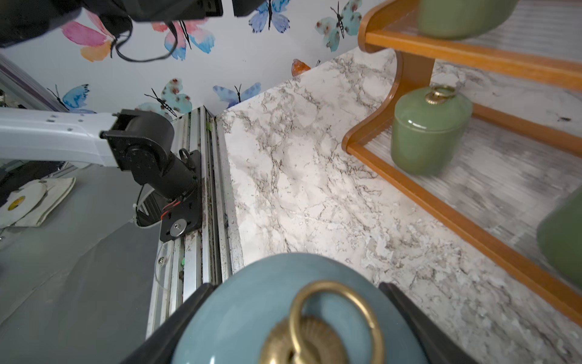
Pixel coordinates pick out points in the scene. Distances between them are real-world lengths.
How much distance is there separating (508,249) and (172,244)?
42.1 cm

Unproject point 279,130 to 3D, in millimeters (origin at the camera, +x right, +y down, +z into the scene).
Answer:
(-28, -99, 434)

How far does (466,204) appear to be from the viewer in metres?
0.240

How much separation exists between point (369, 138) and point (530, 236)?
8.12 inches

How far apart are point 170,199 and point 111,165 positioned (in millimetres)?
103

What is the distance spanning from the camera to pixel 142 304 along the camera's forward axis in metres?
0.282

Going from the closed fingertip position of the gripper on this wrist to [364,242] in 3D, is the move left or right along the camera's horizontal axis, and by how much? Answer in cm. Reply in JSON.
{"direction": "right", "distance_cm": 8.9}

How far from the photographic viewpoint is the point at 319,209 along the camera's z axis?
0.979ft

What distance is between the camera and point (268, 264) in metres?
0.074

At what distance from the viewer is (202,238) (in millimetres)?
330

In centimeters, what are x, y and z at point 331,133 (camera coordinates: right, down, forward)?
(7.3, -8.4, 38.6)

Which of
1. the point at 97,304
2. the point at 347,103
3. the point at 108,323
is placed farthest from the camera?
the point at 347,103

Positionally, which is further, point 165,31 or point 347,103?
point 165,31

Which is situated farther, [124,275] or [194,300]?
[124,275]

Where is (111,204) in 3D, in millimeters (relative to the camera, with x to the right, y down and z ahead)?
(-385, 48, 431)

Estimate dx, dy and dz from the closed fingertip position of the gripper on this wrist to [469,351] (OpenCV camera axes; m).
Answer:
(0.153, 0.088, 0.081)

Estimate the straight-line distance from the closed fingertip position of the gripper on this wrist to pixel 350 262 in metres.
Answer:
0.170

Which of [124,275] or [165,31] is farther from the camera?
[165,31]

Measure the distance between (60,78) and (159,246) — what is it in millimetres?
449

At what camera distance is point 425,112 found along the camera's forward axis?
21.7cm

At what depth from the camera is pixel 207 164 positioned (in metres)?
0.435

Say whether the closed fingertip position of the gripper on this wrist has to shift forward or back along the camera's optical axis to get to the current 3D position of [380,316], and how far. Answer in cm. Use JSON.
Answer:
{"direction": "back", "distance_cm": 3.0}

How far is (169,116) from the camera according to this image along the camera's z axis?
1.896 feet

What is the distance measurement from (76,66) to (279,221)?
0.566m

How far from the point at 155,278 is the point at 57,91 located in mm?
495

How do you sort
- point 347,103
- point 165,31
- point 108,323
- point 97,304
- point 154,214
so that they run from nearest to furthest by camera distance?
point 108,323 → point 97,304 → point 154,214 → point 347,103 → point 165,31

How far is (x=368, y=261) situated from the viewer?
24.0cm
